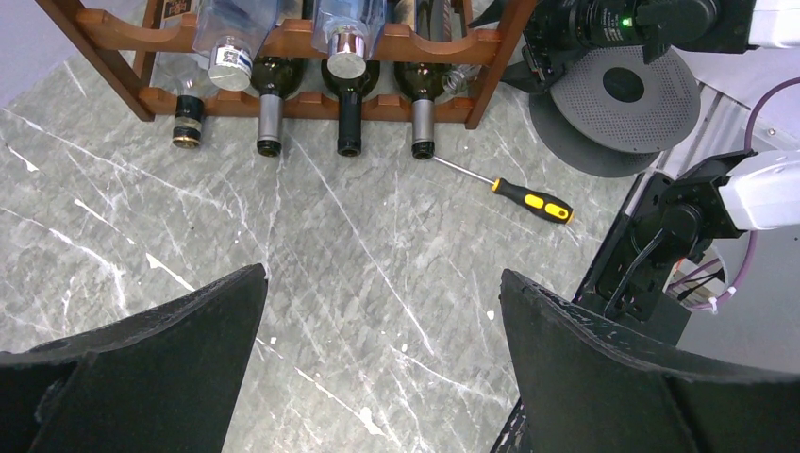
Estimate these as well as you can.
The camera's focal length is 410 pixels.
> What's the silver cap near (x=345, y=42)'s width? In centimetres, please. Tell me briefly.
The real width of the silver cap near (x=345, y=42) is roughly 3.1 centimetres.
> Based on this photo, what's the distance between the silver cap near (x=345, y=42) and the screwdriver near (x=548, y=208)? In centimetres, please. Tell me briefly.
The estimated distance from the screwdriver near (x=548, y=208) to the silver cap near (x=345, y=42) is 29.8 centimetres.
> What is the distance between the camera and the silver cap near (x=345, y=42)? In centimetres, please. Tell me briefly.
The silver cap near (x=345, y=42) is at a depth of 35.4 centimetres.
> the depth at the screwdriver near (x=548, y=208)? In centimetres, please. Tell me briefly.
The range from the camera to the screwdriver near (x=548, y=208) is 49.1 centimetres.
